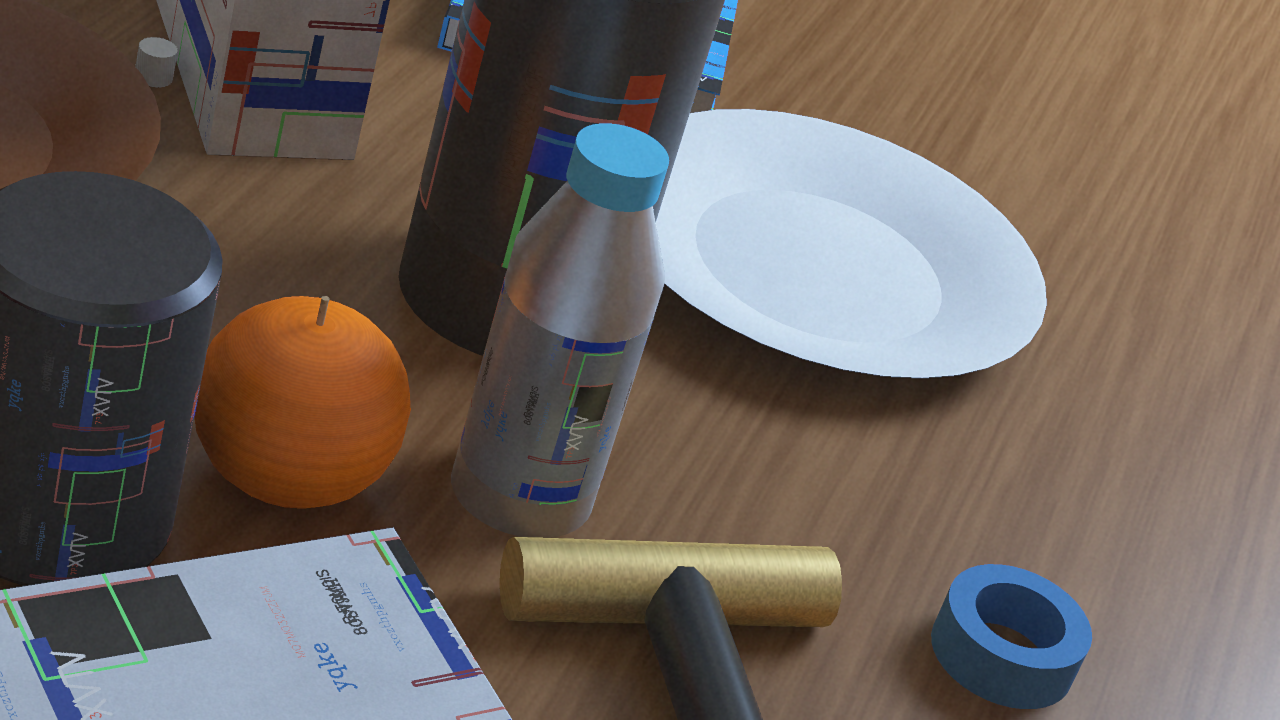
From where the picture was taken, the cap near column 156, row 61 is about 99.5 centimeters away.
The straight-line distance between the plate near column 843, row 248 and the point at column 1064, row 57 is 26.2 centimeters.
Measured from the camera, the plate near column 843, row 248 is 103.1 centimeters away.
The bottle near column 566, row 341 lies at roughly 79.1 centimeters from the camera.
